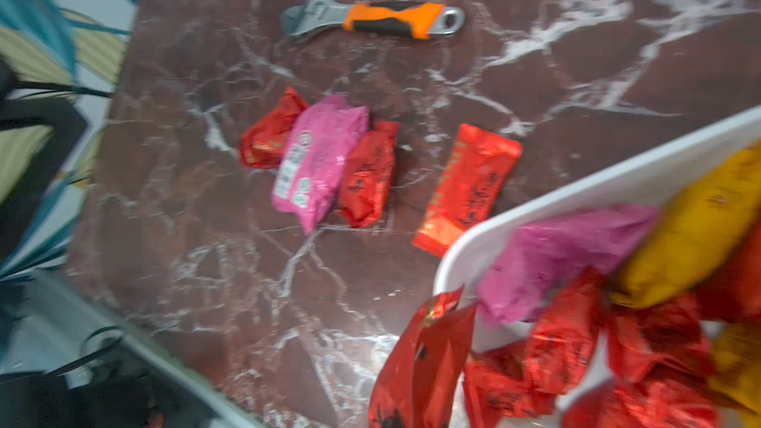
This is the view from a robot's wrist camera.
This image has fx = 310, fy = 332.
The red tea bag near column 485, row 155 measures 4.9 centimetres across.
